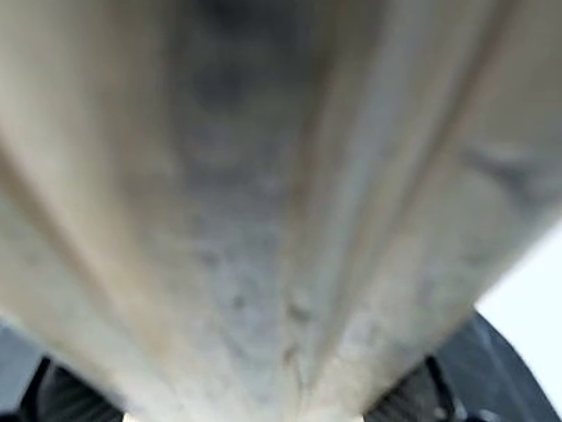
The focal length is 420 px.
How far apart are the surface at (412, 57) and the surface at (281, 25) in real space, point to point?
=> Roughly 1.3 cm in a straight line.
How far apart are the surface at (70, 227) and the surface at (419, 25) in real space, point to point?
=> Roughly 4.3 cm in a straight line.
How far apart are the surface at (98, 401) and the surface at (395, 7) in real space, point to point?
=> Roughly 6.9 cm in a straight line.
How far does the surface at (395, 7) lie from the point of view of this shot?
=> Roughly 3.9 cm from the viewpoint.
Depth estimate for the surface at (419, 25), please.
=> I'd say 4.0 cm.
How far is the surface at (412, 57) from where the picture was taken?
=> The camera is 4.1 cm from the surface at (412, 57).
